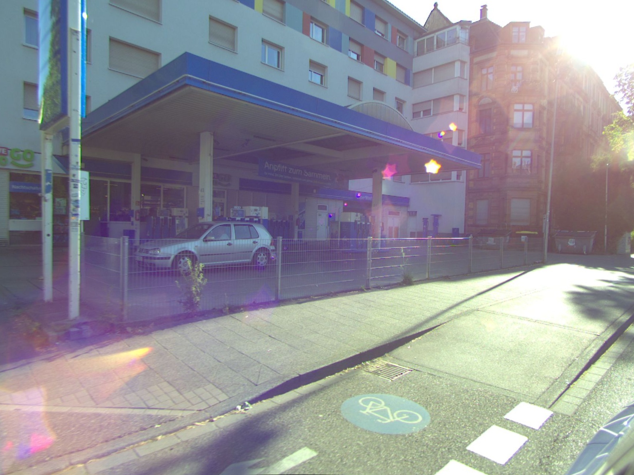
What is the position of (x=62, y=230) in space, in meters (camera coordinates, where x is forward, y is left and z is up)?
(15.72, 10.49, 0.27)

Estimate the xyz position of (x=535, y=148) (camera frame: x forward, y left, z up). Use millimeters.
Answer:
(31150, -16809, 6629)

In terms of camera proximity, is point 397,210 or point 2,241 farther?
point 397,210

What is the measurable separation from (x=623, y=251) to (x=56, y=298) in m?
31.6

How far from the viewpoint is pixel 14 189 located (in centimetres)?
1499

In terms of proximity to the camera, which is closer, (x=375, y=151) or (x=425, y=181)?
(x=375, y=151)

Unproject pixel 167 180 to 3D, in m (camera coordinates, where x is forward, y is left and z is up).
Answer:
(19.55, 7.58, 2.79)

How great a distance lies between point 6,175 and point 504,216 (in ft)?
106

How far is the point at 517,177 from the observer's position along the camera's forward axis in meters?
31.1

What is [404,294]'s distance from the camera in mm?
7632

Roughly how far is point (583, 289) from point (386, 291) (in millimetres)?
5276

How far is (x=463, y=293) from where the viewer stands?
8.19m

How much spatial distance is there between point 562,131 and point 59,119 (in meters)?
41.6

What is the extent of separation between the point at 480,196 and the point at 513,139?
4957 millimetres

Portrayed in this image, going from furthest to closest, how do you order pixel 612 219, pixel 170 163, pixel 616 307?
1. pixel 612 219
2. pixel 170 163
3. pixel 616 307

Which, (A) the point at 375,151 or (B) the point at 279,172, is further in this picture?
(A) the point at 375,151

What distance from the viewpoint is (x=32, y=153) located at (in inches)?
602

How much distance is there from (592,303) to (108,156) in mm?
17739

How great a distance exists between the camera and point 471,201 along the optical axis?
33829 millimetres

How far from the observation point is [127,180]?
1829 centimetres

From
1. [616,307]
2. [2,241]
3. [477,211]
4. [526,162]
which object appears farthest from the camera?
[477,211]

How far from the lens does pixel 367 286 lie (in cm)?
812

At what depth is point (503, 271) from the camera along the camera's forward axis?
12.3 metres
